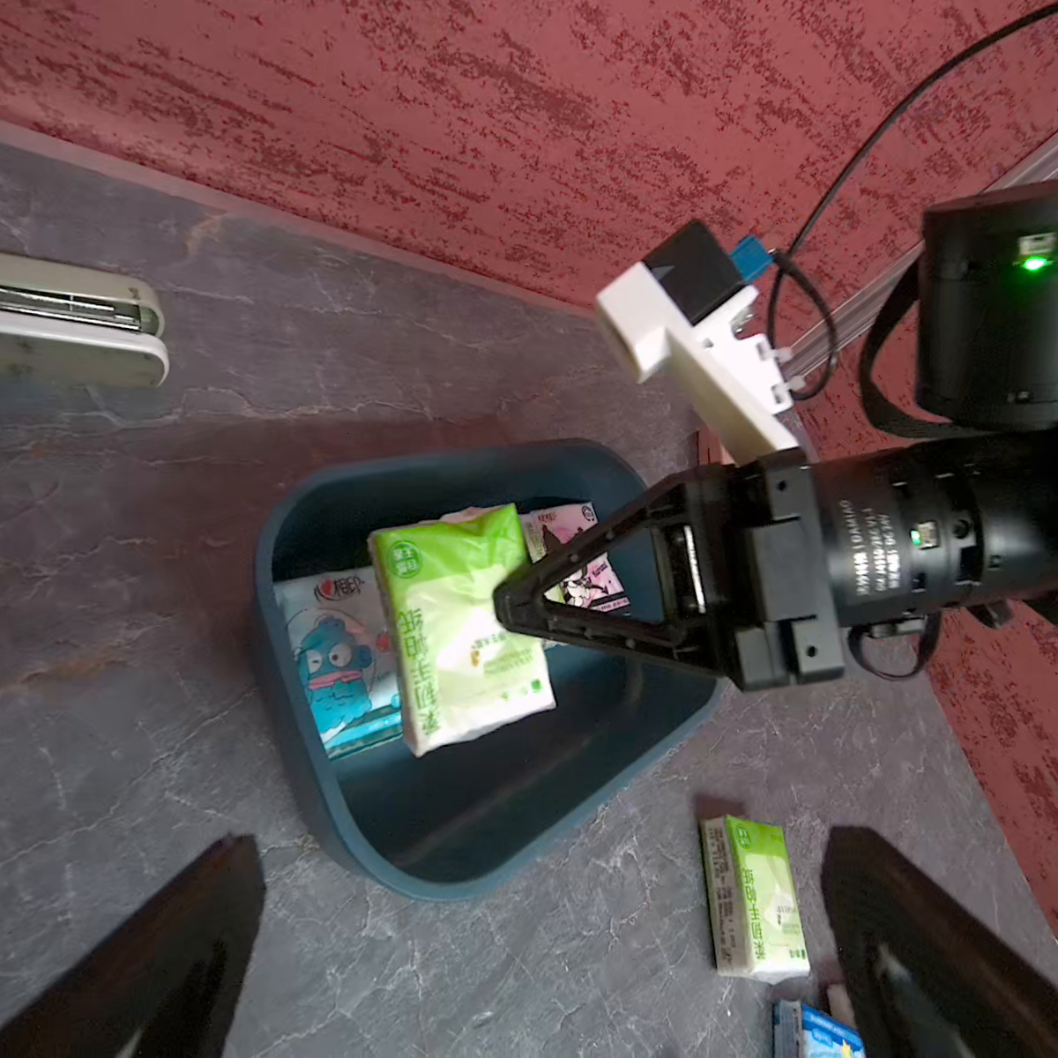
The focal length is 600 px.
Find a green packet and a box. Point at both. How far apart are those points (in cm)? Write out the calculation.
Green packet: pixel (464, 631), depth ≈ 24.4 cm
Box: pixel (291, 586), depth ≈ 24.8 cm
Gap across the image ≈ 7.4 cm
Depth gap = 24.8 - 24.4 = 0.4 cm
Straight-line distance = sqrt(gap across the image^2 + depth gap^2) = sqrt(7.4^2 + 0.4^2) = 7.4 cm
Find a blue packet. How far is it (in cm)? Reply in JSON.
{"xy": [337, 660], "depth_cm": 24.4}
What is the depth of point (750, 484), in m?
0.183
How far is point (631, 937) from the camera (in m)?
0.307
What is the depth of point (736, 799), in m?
0.398
